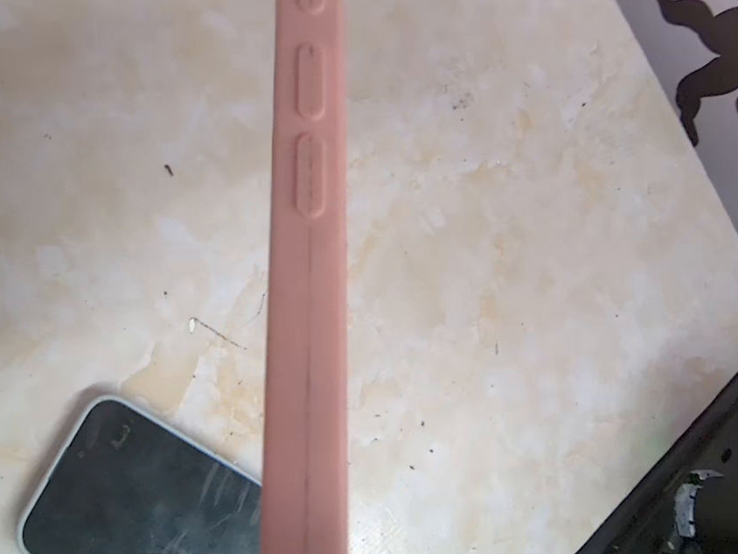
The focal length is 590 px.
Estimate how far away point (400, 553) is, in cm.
33.6
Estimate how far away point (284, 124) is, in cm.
8.7
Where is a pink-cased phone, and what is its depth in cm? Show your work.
Location: (303, 470)
Endpoints: (268, 334), (346, 334)
Size in the image = 346 - 268 = 78 px
True size ≈ 1.0 cm
Distance from the camera = focal length × true size / size in the image = 590 × 1.0 / 78 = 7.6 cm
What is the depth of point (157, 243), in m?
0.323
